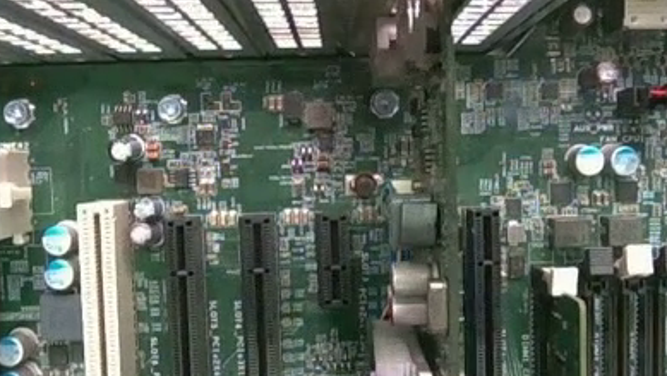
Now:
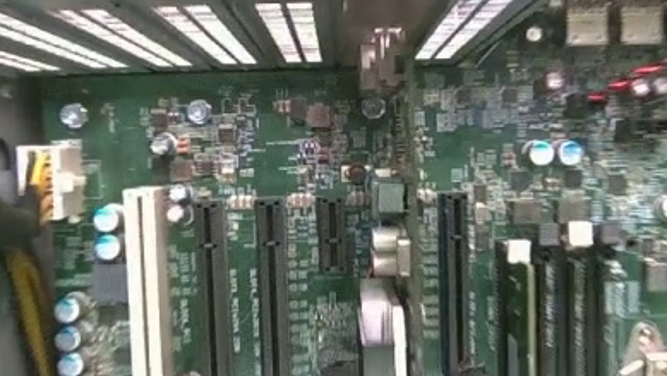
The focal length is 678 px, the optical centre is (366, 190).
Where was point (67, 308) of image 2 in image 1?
[10, 348]
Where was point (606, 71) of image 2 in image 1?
[665, 61]
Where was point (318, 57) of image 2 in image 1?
[317, 41]
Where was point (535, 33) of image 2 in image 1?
[584, 13]
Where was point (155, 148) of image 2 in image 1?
[117, 153]
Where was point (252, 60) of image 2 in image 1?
[236, 45]
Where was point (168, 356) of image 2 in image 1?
out of view
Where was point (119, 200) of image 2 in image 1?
[72, 216]
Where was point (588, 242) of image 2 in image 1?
[648, 270]
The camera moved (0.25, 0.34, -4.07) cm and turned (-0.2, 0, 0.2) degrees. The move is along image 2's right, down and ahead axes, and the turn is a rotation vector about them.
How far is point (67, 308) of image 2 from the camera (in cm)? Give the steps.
In image 1: (10, 348)
Lens distortion: small
With the camera's turn undone = (10, 348) rotated by (0.2, 0, -0.2) degrees = (11, 347)
Parallax in x = 11 − 67 = -56 px
Pixels from centre = 11 − 366 = -355 px
Depth = (focal length × move right − pixels from centre × move ahead) / parallax = (678 × 0.25 − (-355) × (-4.07)) / (-56) = (169.5 − 1444.85) / (-56) = -1275.35 / (-56) = 22.8 cm
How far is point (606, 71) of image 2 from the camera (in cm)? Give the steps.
In image 1: (665, 61)
Lens distortion: small
With the camera's turn undone = (665, 61) rotated by (0.2, 0, -0.2) degrees = (665, 58)
Parallax in x = 665 − 606 = 59 px
Pixels from centre = 665 − 366 = 299 px
Depth = (focal length × move right − pixels from centre × move ahead) / parallax = (678 × 0.25 − 299 × (-4.07)) / 59 = (169.5 − (-1216.93)) / 59 = 1386.43 / 59 = 23.5 cm
